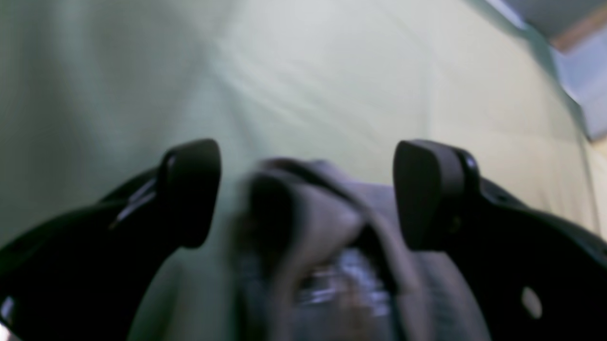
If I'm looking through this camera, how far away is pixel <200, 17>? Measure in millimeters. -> 221 millimeters
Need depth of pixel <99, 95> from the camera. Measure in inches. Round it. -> 7 inches
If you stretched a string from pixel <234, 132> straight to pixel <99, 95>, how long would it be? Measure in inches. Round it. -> 3 inches
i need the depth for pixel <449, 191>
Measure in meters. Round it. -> 0.07 meters
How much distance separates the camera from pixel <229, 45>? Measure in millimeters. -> 223 millimeters
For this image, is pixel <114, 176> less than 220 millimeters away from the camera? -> yes
